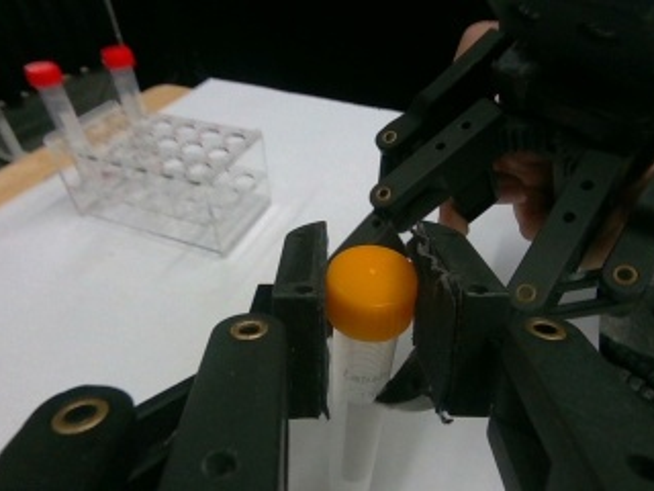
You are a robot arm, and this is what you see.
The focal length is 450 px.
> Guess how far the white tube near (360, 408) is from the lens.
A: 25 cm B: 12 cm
B
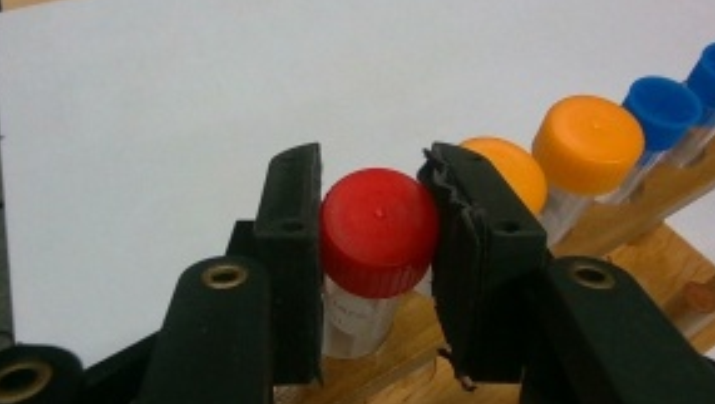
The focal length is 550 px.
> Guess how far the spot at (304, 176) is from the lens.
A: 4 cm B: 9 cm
B
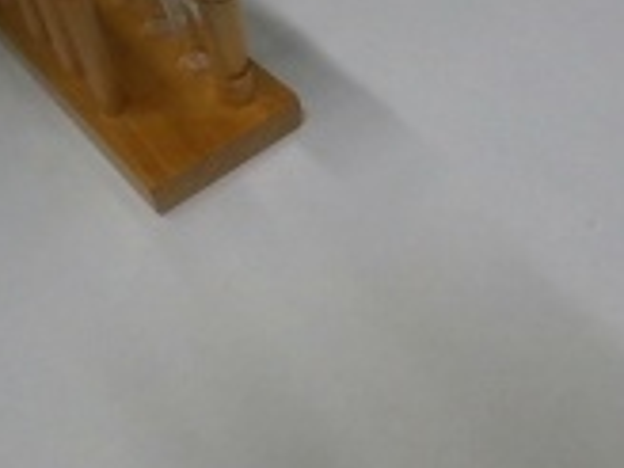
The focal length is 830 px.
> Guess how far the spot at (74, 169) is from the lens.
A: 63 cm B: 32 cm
B
